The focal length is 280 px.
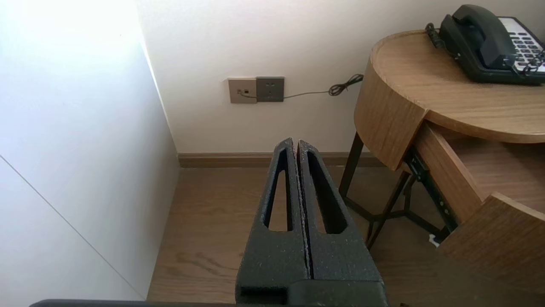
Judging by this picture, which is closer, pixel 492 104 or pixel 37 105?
pixel 37 105

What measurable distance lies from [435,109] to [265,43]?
1.644 feet

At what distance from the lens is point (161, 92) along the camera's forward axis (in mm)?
912

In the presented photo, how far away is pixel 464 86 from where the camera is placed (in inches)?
20.46

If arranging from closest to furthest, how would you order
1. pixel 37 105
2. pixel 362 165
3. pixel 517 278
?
pixel 517 278 < pixel 37 105 < pixel 362 165

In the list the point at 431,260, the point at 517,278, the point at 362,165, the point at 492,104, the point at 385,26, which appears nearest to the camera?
the point at 517,278

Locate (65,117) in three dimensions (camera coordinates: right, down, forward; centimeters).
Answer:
(-37.3, -6.8, 49.1)

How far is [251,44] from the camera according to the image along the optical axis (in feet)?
2.607

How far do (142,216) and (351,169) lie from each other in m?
0.632

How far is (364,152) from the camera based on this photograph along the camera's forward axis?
113.8cm

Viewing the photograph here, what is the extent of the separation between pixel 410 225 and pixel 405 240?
2.44 inches

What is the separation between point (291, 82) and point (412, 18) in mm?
373

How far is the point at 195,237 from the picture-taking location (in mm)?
962

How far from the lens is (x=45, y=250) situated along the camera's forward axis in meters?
0.453

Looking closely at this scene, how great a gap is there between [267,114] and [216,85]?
205 mm

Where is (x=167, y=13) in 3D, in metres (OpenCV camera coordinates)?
(-0.280, -0.374, 0.727)

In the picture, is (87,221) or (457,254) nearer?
(457,254)

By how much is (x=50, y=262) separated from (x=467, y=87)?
80.5 cm

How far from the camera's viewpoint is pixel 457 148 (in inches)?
21.42

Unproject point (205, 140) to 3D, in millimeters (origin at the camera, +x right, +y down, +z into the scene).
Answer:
(-270, -59, 1086)

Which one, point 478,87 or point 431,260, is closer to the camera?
point 478,87

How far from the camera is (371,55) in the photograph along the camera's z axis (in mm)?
587

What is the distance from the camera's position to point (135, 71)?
74.5cm
